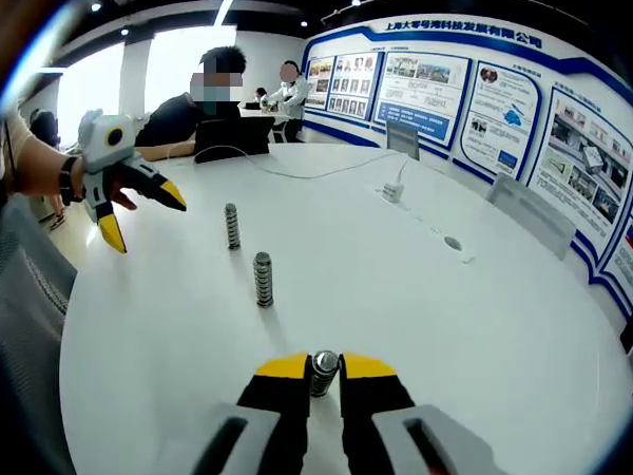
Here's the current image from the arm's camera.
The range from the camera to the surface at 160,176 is 230 millimeters.
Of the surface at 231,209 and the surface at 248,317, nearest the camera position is the surface at 248,317.
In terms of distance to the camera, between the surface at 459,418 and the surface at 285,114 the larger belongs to the surface at 285,114.
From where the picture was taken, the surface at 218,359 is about 146 millimeters away.
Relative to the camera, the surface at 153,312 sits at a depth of 164 millimeters.
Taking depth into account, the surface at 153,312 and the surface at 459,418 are 297 millimeters apart.
